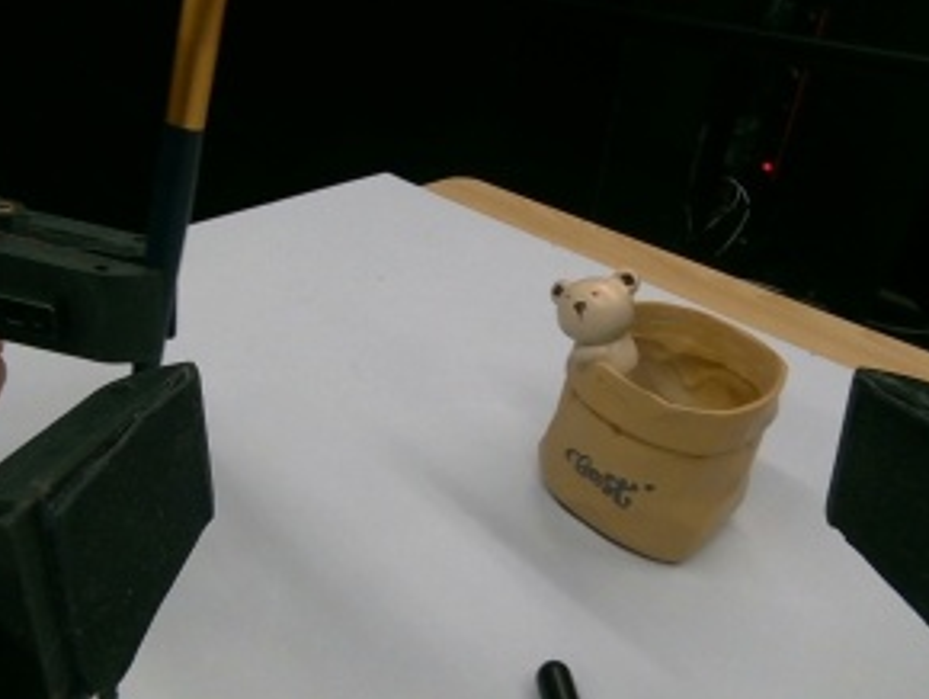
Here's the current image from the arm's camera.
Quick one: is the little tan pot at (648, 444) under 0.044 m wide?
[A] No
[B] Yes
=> A
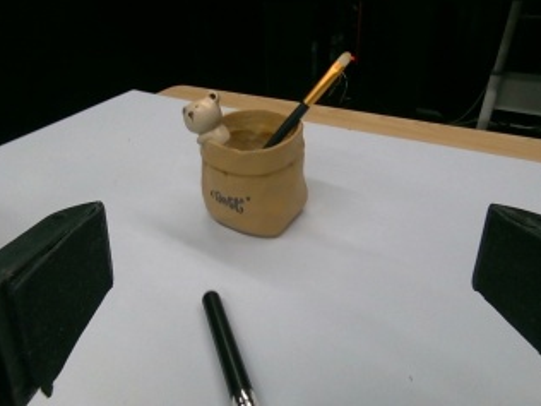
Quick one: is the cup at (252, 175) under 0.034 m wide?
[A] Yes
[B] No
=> B
